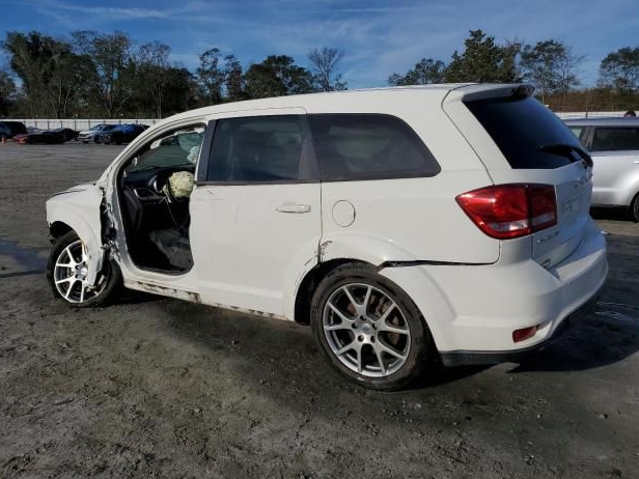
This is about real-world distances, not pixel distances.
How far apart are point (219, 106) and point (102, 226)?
1514 millimetres

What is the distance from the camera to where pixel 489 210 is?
107 inches

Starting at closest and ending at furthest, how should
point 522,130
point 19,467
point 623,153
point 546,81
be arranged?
point 19,467 < point 522,130 < point 623,153 < point 546,81

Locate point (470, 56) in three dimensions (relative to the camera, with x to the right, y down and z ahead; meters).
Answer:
(13.79, -16.74, 49.88)

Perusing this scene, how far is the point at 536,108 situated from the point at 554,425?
6.20 feet

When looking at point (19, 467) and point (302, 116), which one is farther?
point (302, 116)

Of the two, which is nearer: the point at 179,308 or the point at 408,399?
the point at 408,399

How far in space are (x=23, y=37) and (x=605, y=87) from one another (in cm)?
7671

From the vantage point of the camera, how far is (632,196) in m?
7.97

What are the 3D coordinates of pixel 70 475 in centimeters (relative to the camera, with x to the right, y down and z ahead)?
(-116, 110, 255)

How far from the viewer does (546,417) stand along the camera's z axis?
9.71ft

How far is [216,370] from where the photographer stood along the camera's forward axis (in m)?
3.60

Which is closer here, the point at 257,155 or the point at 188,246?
the point at 257,155

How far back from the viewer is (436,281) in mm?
2873

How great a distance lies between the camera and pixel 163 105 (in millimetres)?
78906

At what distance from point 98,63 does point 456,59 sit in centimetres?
5269

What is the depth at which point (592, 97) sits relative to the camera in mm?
48469

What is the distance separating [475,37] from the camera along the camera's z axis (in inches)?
1946

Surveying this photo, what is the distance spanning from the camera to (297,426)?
115 inches

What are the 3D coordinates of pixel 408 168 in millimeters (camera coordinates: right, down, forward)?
(484, -388, 2984)

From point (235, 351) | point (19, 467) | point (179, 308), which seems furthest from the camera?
point (179, 308)

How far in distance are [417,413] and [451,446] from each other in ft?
1.07

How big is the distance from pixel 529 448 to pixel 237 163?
2.45 meters
